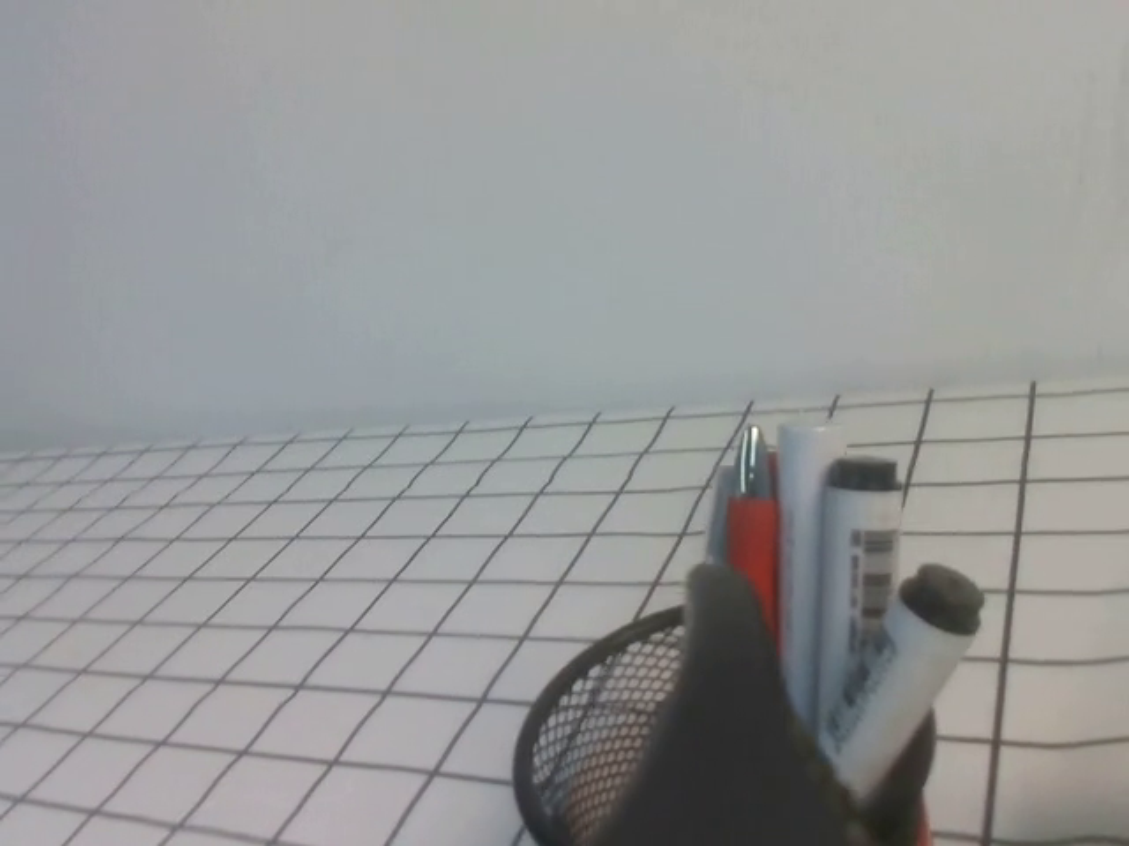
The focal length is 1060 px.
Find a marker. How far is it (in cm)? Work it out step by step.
Position in the image: (923, 638)
Edge pixels: (839, 779), (958, 575)
Apparent span = sqrt((958 - 839)^2 + (779 - 575)^2) = 236 px
Actual span ≈ 4.8 cm
Distance = focal length * actual span / apparent span = 1060 * 4.8 / 236 = 21.6 cm
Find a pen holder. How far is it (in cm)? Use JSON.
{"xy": [680, 709], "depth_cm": 8.7}
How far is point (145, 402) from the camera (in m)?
0.87
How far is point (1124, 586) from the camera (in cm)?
40.4
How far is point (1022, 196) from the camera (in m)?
0.53
